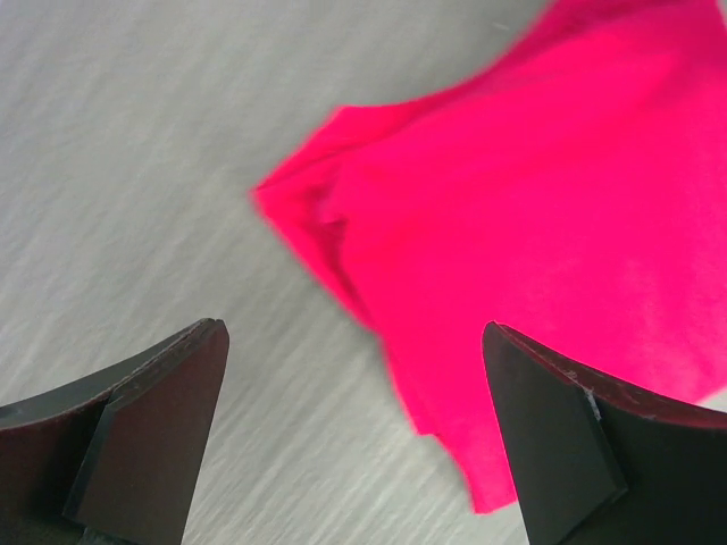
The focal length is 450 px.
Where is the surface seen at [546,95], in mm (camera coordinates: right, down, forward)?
(92, -90, 223)

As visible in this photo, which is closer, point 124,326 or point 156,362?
point 156,362

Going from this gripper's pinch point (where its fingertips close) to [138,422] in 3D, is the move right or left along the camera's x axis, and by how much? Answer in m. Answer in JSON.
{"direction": "left", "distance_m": 0.043}

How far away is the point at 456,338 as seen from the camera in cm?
23.4

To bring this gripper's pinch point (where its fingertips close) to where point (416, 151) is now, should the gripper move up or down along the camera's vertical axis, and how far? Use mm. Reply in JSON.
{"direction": "up", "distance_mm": 81}

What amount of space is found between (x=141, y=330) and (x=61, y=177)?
111 mm

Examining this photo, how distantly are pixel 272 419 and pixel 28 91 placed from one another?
0.26m

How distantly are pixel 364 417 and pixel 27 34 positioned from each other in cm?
32.2

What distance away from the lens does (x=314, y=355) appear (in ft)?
0.91

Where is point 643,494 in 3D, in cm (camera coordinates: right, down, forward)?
(4.2, 3.3, 6.7)

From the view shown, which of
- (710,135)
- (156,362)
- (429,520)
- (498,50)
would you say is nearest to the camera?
(156,362)

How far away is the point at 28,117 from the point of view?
0.929 ft

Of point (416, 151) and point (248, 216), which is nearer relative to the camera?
point (416, 151)

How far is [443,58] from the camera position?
261mm

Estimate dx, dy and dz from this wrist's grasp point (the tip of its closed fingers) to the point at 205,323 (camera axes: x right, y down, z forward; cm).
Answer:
(-4.6, -0.3, -1.3)

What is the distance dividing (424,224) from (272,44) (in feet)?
0.48

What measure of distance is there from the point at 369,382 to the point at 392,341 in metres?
0.05

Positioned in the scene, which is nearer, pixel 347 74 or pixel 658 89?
pixel 658 89

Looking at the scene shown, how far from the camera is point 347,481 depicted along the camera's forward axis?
0.927 ft

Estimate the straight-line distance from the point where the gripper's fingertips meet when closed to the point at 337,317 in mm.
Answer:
127

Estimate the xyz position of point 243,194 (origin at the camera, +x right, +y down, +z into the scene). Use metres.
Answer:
(-0.075, -0.050, 0.275)

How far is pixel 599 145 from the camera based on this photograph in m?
0.22

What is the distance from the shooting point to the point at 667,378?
0.725 ft

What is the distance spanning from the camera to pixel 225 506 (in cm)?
28.9

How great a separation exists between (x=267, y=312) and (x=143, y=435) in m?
0.19

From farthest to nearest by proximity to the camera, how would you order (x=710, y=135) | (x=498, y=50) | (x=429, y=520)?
(x=429, y=520)
(x=498, y=50)
(x=710, y=135)

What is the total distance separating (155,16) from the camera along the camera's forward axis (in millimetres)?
273
